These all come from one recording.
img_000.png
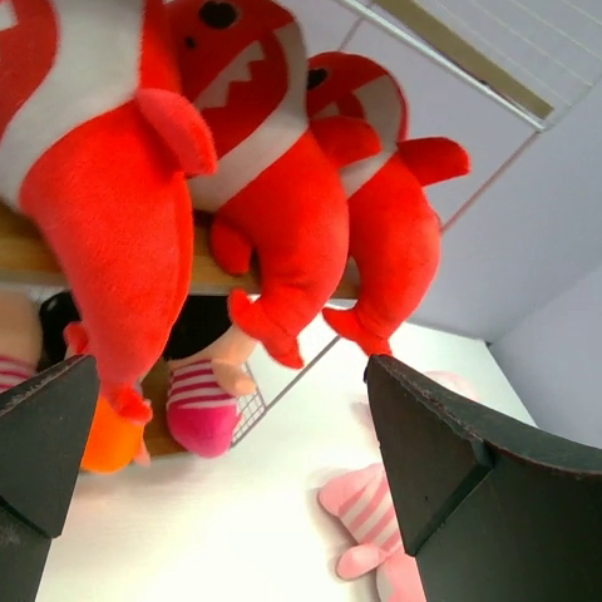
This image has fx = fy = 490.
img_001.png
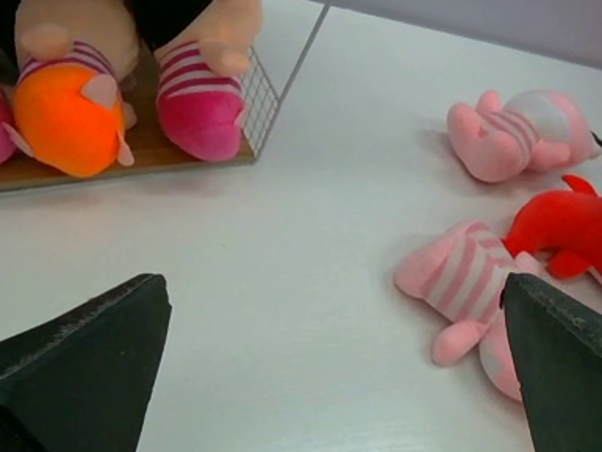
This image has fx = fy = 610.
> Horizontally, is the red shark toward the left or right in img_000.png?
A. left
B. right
A. left
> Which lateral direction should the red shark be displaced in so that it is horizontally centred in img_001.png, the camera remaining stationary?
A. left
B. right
A. left
